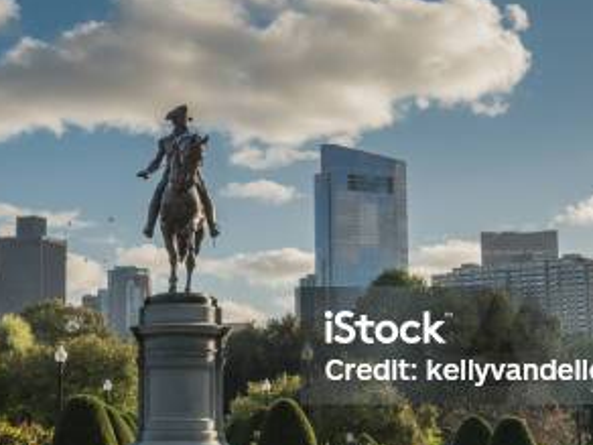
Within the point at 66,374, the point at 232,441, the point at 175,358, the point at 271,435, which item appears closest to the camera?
the point at 175,358

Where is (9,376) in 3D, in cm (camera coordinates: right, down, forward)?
(-1333, 718, 5966)

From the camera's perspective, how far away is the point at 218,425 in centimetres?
3074

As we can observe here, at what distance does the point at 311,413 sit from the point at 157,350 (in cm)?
2605

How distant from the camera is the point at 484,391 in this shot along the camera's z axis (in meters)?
67.8

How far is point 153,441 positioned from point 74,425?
954 cm

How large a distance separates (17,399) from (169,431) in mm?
31437

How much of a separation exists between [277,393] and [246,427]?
5.55 metres

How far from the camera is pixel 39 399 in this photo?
2340 inches

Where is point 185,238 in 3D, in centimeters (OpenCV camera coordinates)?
(-278, 41, 3258)

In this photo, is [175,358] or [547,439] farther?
[547,439]

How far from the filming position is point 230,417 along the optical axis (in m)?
57.5

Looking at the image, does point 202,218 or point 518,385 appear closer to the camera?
point 202,218

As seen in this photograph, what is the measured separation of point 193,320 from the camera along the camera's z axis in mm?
30808

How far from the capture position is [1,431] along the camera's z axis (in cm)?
4495

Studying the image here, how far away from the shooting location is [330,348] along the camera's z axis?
70.4 meters

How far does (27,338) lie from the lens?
238 feet

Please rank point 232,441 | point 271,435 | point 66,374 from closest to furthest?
point 271,435
point 232,441
point 66,374

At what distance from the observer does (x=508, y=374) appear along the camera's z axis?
68.6m

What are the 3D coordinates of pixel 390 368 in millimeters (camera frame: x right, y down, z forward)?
(4675, 7292, 65575)

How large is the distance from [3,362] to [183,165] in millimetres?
32486

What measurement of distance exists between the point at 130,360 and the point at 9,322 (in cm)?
1236

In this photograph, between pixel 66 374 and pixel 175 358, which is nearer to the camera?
pixel 175 358
